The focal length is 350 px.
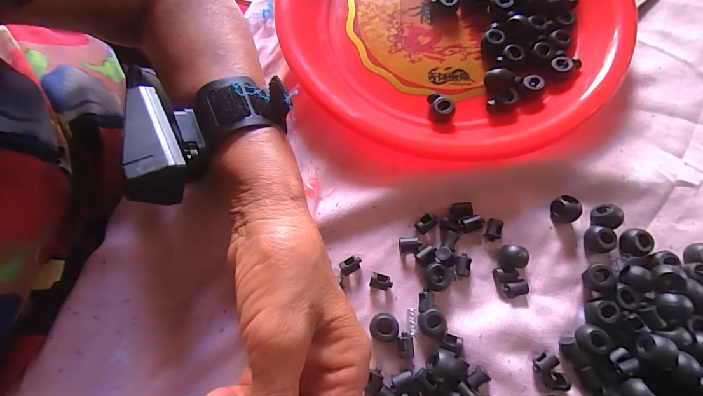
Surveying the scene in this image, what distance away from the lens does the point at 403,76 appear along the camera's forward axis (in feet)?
0.906

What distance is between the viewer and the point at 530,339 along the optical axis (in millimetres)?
219

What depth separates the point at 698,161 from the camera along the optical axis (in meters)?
0.249

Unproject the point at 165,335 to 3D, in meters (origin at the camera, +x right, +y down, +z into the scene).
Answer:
(-0.119, 0.088, 0.227)

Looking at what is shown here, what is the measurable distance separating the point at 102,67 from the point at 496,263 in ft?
1.139

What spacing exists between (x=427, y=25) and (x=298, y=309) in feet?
0.794

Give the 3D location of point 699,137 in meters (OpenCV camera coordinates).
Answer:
(0.250, -0.043, 0.254)

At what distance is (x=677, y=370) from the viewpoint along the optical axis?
7.58 inches

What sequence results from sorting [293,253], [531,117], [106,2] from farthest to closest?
[531,117], [106,2], [293,253]

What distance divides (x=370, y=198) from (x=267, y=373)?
0.129 metres

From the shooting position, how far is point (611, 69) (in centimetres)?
24.8

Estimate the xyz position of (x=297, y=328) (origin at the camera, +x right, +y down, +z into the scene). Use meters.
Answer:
(-0.023, 0.056, 0.152)

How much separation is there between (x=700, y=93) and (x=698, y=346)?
7.24 inches

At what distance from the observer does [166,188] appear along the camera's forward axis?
200mm

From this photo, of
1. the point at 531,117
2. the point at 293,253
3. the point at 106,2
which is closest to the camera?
the point at 293,253

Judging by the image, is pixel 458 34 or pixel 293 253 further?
pixel 458 34

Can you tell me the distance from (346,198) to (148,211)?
140 millimetres

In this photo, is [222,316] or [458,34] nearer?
[222,316]

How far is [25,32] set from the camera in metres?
0.281

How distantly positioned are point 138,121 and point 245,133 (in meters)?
0.062

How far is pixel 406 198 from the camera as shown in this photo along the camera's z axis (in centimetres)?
24.5

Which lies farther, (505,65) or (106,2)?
(505,65)

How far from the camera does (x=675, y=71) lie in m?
0.267
